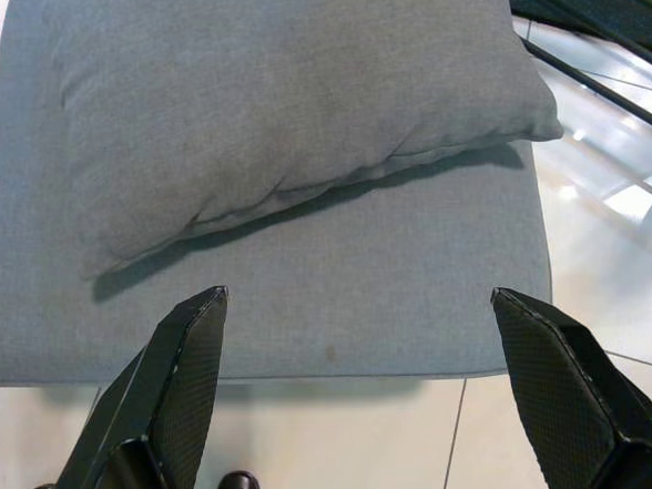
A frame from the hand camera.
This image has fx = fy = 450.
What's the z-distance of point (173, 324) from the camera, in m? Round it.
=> 0.09 metres, roughly.
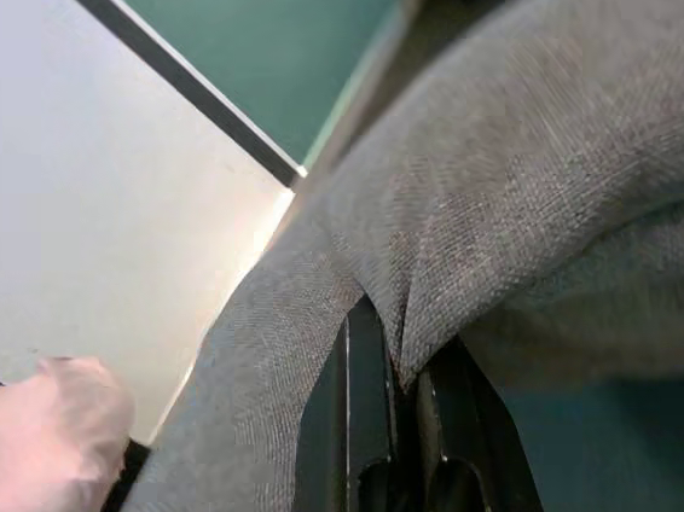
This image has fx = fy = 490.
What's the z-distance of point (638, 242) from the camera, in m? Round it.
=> 0.08 metres, roughly.
